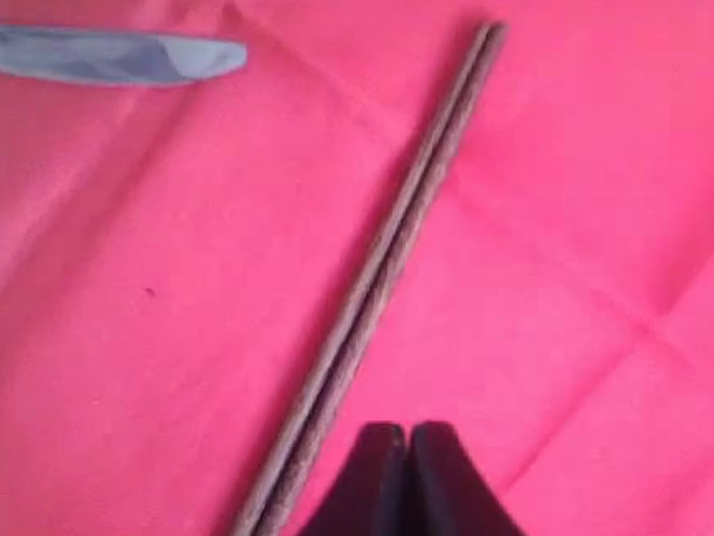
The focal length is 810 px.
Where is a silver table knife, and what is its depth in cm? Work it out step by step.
Position in the image: (45, 53)
Endpoints: (60, 79), (63, 28)
Span in pixels = sqrt((63 - 60)^2 + (79 - 28)^2) = 51 px
Actual span: about 1.6 cm
Depth = focal length * actual span / span in pixels = 810 * 1.6 / 51 = 25.4 cm
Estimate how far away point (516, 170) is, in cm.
23.0
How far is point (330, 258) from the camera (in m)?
0.233
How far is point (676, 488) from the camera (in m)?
0.213
